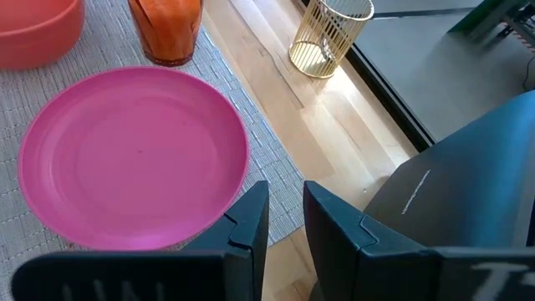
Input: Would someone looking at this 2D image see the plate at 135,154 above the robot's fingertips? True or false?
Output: true
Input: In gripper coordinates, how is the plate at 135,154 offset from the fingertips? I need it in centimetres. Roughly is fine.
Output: left 14 cm, down 4 cm, forward 15 cm
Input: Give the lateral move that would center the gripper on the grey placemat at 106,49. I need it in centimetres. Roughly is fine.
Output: left 21 cm
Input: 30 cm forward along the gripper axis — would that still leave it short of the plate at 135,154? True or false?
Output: false
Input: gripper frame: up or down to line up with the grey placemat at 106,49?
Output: up
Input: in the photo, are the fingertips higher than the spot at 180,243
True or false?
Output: true
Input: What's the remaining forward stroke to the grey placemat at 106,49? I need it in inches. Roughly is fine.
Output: 10 in
